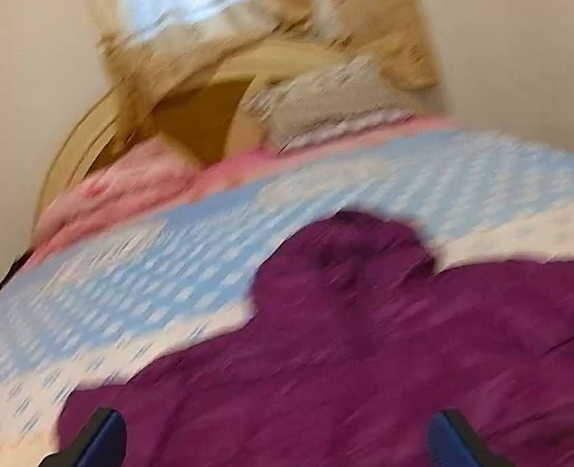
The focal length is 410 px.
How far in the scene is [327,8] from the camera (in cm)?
163.2

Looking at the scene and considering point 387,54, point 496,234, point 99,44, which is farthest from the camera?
point 387,54

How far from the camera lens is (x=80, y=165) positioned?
1677 millimetres

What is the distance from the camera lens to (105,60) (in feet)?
4.903

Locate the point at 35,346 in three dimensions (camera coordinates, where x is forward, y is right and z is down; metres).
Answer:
(0.588, -0.427, 0.177)

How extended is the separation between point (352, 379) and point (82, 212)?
3.991 ft

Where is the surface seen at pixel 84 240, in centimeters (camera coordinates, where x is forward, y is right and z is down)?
(120.3, -64.0, 0.5)

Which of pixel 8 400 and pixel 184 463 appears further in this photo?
pixel 8 400

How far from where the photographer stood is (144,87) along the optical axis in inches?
62.30

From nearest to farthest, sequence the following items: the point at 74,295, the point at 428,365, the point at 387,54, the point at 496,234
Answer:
the point at 428,365, the point at 496,234, the point at 74,295, the point at 387,54

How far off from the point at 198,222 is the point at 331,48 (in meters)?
1.123

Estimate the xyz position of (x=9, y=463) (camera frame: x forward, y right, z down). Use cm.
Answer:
(32.7, -30.9, 24.1)

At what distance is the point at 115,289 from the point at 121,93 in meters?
1.149

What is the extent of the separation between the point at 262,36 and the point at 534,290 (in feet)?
5.145

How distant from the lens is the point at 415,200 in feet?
2.303

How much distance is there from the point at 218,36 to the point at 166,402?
1572 mm

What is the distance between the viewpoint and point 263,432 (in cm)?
28.2

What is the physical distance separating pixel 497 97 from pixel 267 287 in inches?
71.74

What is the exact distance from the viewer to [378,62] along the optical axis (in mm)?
1672

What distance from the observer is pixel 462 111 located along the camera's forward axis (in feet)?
5.862

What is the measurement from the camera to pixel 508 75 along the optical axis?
1722 millimetres

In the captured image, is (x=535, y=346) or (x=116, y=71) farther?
(x=116, y=71)
